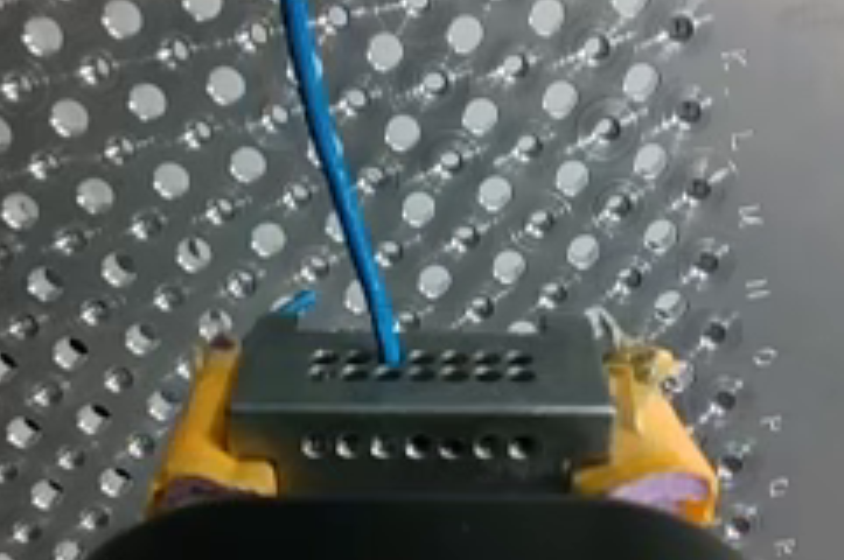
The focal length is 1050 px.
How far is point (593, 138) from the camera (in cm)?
26.5
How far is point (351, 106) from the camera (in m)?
0.263
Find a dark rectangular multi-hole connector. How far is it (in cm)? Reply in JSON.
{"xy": [485, 418], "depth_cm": 12.4}
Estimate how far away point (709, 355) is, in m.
0.285
